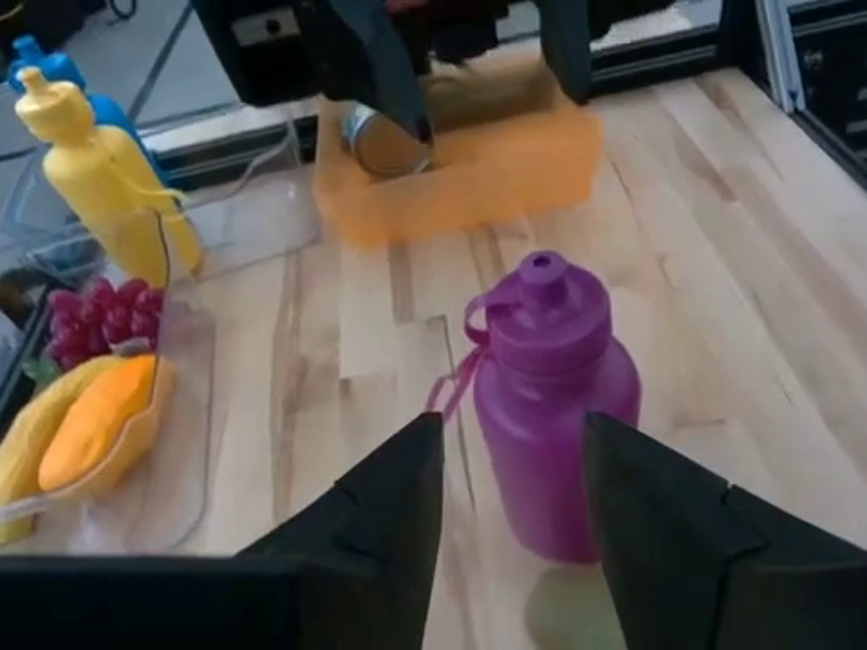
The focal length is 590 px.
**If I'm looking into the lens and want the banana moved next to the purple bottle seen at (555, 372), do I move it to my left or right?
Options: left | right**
left

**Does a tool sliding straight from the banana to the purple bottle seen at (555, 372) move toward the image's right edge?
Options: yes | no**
yes

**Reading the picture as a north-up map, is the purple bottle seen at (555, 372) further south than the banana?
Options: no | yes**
no

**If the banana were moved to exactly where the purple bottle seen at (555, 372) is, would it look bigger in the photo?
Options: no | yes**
yes

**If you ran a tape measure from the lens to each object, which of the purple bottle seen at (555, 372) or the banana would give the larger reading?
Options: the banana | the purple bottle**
the banana

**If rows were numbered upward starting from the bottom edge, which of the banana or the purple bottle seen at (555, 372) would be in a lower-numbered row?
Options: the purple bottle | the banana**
the banana

